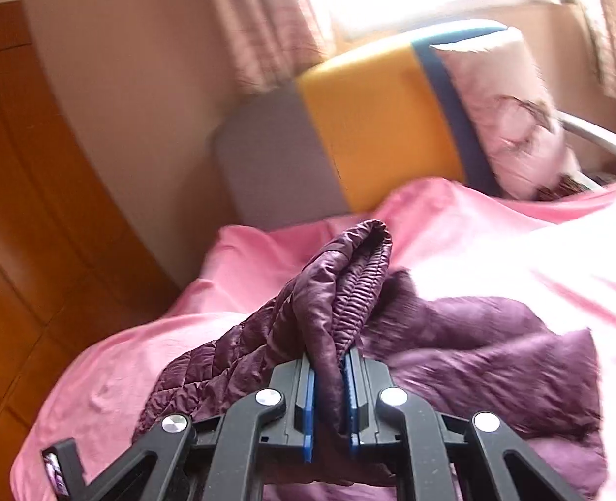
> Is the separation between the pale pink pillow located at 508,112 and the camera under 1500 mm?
yes
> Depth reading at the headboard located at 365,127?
roughly 832 mm
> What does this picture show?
It shows a gripper pinching a purple quilted garment above a bed with pink bedding.
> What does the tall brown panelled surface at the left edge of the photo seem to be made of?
It seems to be made of wood.
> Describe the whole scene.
A gripper is holding up part of a dark purple quilted garment over a bed covered in pink fabric. Behind it are a headboard with grey, yellow and blue sections and a pale pink pillow. Brown wooden panels stand on the left, and bright light comes in from a curtained window at the top.
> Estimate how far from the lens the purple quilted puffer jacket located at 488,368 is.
roughly 217 mm
